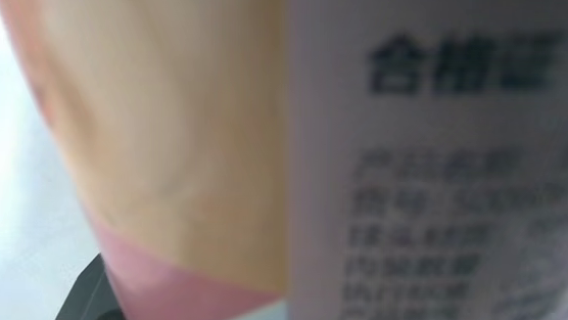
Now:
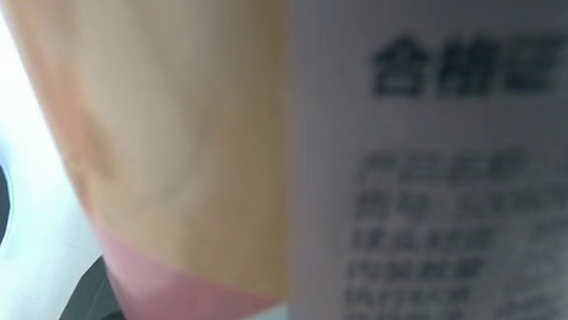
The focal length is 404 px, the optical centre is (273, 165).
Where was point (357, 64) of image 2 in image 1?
moved
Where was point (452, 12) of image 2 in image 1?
moved
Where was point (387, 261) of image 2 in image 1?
moved
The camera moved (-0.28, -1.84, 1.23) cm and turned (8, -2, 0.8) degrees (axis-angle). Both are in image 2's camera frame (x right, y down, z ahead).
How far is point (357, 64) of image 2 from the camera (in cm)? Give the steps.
Same point in image 1: it moved, so can't triangulate
Estimated depth ≈ 4.4 cm
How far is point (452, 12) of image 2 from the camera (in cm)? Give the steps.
Same point in image 1: it moved, so can't triangulate
Estimated depth ≈ 4.2 cm
